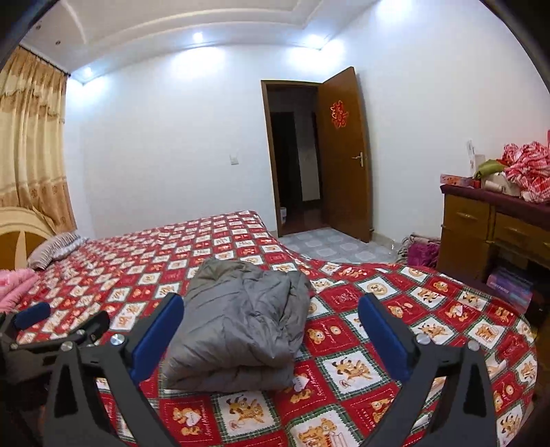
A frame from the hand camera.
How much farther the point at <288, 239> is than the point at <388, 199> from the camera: 77 centimetres.
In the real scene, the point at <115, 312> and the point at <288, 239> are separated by 222 centimetres, point to point.
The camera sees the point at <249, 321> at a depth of 27 centimetres.
